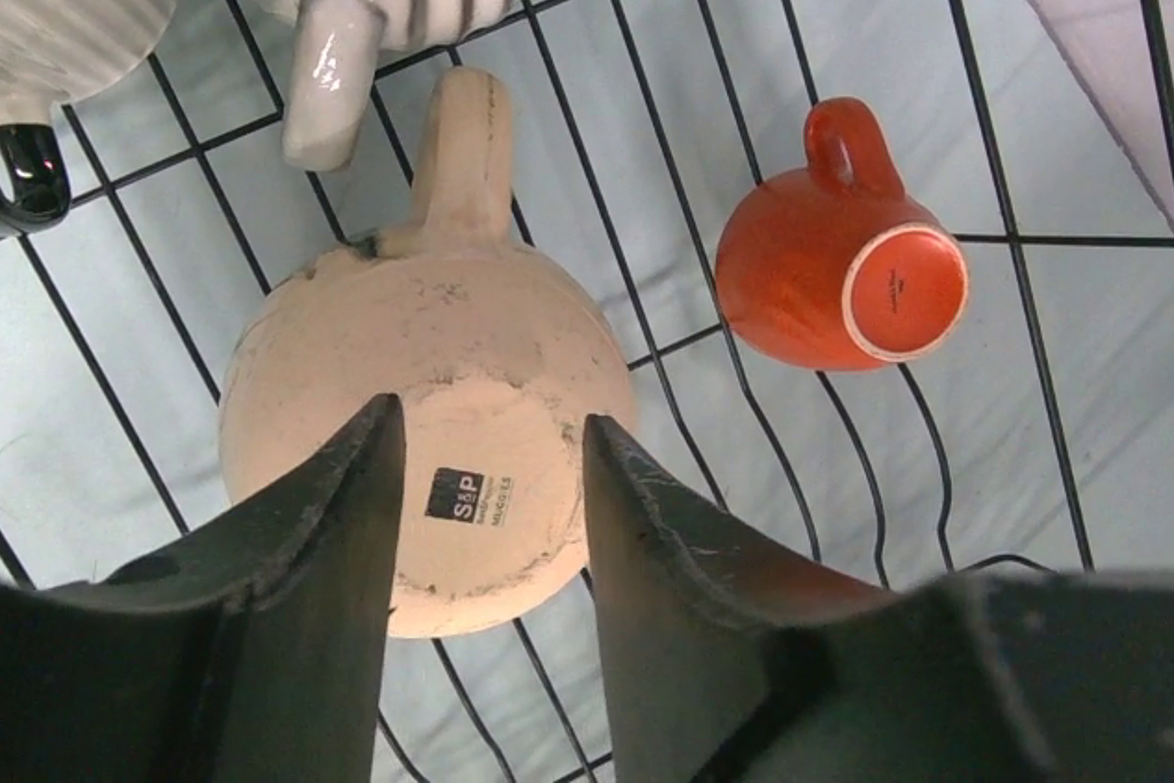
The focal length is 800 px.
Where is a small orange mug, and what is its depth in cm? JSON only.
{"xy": [839, 262], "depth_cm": 21.4}
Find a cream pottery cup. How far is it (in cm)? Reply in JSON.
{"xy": [431, 314], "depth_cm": 16.5}
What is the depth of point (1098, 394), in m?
0.336
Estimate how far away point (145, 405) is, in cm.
25.5
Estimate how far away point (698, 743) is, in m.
0.066
